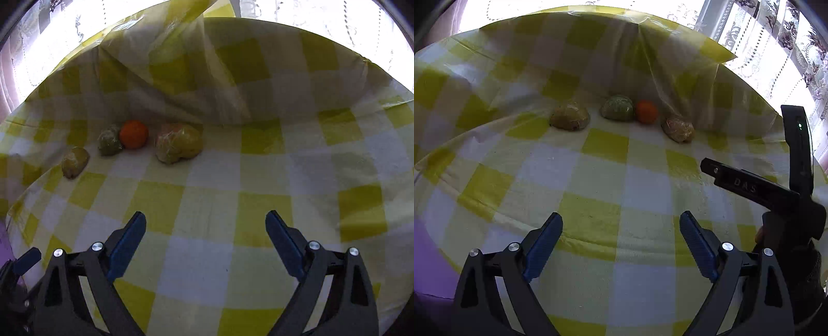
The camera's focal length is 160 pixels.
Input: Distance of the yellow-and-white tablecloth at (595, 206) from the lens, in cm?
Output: 14.6 cm.
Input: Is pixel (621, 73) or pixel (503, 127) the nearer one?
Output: Pixel (503, 127).
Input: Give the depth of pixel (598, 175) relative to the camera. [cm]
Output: 17.1 cm.
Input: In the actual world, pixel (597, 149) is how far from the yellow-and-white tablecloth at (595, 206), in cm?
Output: 8.0 cm.
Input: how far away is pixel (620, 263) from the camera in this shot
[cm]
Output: 11.7 cm.
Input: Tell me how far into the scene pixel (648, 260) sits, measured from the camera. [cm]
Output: 12.4 cm.
